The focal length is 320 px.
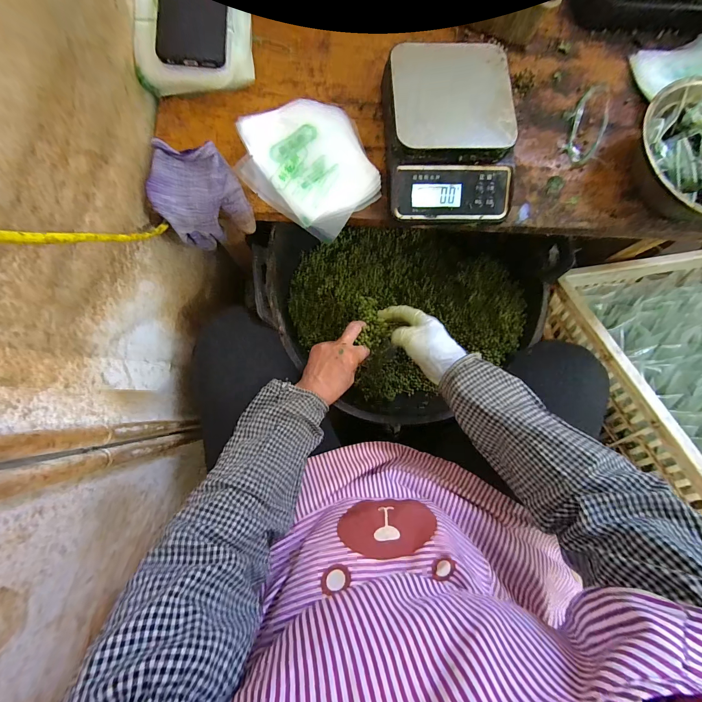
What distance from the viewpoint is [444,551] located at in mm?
308

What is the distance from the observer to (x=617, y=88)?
45.4 cm

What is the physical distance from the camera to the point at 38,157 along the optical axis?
26.3 cm

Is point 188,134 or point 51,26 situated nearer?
point 51,26

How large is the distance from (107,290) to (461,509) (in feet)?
1.539

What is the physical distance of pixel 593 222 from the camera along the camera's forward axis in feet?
1.375

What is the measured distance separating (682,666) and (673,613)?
2.5 centimetres

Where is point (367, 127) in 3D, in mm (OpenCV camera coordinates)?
(21, -299, 427)

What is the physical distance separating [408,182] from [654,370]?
1.497 ft

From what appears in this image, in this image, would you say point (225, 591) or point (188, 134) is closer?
point (225, 591)

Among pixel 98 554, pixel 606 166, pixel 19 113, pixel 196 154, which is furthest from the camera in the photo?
pixel 606 166

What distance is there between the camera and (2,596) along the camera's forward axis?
0.238 metres

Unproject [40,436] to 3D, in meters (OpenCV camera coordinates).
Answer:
(-0.242, 0.066, 0.249)

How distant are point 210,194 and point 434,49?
12.89 inches

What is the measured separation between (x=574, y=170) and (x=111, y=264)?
23.22 inches

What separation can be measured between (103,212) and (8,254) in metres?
0.121

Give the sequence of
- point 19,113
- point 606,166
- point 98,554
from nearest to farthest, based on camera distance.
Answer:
point 19,113
point 98,554
point 606,166

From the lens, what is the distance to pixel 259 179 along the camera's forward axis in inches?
14.85

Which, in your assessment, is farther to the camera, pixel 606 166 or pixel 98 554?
pixel 606 166

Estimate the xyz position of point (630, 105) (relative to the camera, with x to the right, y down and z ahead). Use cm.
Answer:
(39.5, -34.7, 45.1)

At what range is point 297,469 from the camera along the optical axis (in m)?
0.358

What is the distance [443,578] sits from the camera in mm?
295

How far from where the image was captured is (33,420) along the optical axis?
0.262 metres
